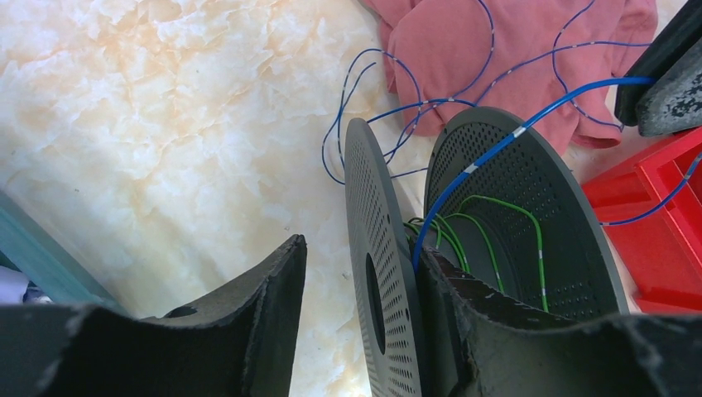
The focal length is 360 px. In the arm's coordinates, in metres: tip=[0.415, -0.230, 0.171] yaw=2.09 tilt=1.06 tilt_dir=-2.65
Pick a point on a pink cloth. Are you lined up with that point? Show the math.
Pink cloth: at (435, 31)
Spot straight below the gripper: (348, 256)
Gap right in the image: about 0.064 m
Gap up in the image: about 0.168 m
Image right, in the arm's axes = (cos(yaw), sin(yaw)) = (cos(2.09), sin(2.09)) = (-0.496, 0.868)
Image up, in the arm's axes = (-sin(yaw), cos(yaw)) = (-0.868, -0.496)
Move = gap right * image right + gap up * image up = 0.064 * (-0.496, 0.868) + 0.168 * (-0.868, -0.496) = (-0.178, -0.028) m
New position = tip + move = (0.415, -0.230) + (-0.178, -0.028) = (0.237, -0.258) m
Length of the move = sqrt((-0.178)^2 + (-0.028)^2) = 0.180 m
Lined up (within 0.02 m)? 0.180 >= 0.02, so no
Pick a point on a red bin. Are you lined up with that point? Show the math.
Red bin: at (656, 243)
Spot straight below the gripper: (348, 256)
Gap right in the image: about 0.237 m
Gap up in the image: about 0.009 m
Image right, in the arm's axes = (cos(yaw), sin(yaw)) = (cos(2.09), sin(2.09)) = (-0.496, 0.868)
Image up, in the arm's axes = (-sin(yaw), cos(yaw)) = (-0.868, -0.496)
Move = gap right * image right + gap up * image up = 0.237 * (-0.496, 0.868) + 0.009 * (-0.868, -0.496) = (-0.125, 0.201) m
New position = tip + move = (0.415, -0.230) + (-0.125, 0.201) = (0.290, -0.029) m
Length of the move = sqrt((-0.125)^2 + 0.201^2) = 0.237 m
Lined up (within 0.02 m)? 0.237 >= 0.02, so no
